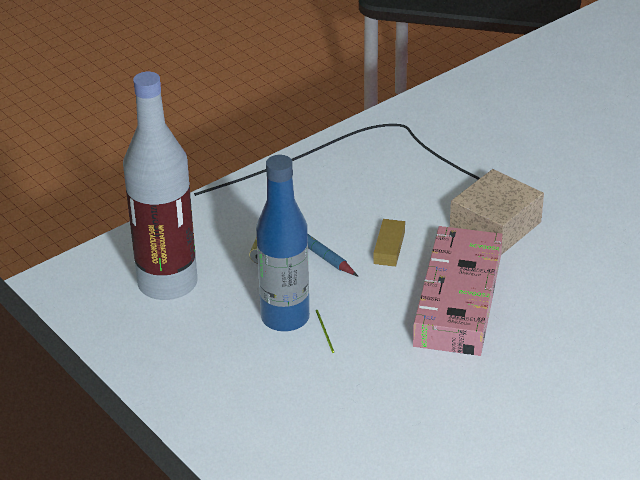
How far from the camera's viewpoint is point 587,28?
236.6cm

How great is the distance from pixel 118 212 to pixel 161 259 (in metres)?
1.46

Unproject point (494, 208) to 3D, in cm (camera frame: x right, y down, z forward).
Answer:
(22.2, -4.0, 193.6)

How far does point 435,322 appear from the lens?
178.6 cm

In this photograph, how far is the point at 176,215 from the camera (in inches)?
71.24

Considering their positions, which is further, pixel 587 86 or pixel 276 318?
pixel 587 86

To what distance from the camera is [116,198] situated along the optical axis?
3.31 meters

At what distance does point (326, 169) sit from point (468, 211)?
243 millimetres

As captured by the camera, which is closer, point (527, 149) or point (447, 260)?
point (447, 260)

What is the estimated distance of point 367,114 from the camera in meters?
2.19

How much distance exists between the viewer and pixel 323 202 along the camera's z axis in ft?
6.67

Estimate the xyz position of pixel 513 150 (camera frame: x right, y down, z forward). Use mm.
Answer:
(270, -125, 2118)

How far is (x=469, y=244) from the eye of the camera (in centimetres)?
189.8

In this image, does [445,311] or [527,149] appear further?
[527,149]

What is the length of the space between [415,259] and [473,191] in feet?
0.39

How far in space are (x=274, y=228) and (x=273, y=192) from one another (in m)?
0.04

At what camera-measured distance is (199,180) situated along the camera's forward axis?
3.36 m
